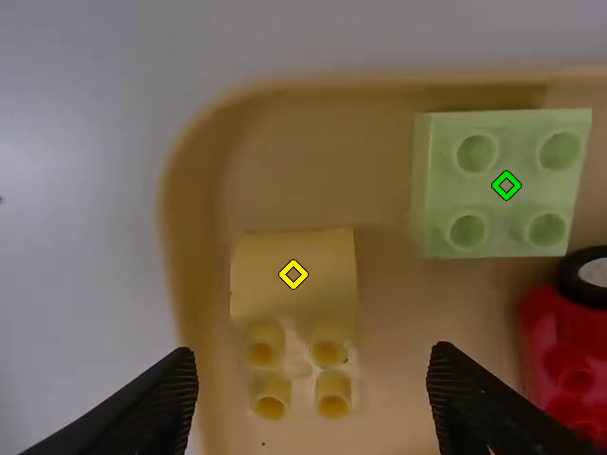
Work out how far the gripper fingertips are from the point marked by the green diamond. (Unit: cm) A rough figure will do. 6 centimetres.
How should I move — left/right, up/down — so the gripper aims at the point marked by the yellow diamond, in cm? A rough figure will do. 0 centimetres to the left, 2 centimetres up.
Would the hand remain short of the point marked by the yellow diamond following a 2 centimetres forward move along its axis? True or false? False.
